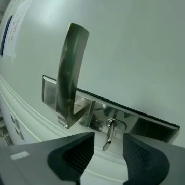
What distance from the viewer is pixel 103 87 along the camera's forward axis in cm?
12.6

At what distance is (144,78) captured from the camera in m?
0.10

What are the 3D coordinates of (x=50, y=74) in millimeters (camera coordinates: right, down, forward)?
(-97, -40, 173)

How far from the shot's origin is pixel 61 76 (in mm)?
80

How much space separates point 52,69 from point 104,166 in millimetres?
272

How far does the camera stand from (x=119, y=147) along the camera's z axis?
0.14m

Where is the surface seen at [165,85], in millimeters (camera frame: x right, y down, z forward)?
(109, -11, 86)

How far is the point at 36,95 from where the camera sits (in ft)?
0.71

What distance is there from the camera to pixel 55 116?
0.646 ft

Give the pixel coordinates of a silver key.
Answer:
[110, 134]

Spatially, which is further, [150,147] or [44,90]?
[44,90]

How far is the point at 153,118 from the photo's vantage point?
10.1cm

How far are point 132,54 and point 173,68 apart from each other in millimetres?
67

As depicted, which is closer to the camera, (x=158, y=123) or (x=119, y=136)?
(x=158, y=123)

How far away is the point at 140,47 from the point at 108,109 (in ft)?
0.35

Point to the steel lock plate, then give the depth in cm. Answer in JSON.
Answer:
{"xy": [148, 122], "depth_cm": 9.8}

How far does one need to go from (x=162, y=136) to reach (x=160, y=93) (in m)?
0.08

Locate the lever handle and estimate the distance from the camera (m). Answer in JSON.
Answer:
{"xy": [68, 75], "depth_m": 0.081}

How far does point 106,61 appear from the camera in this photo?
0.384 feet

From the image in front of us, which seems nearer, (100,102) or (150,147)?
(150,147)
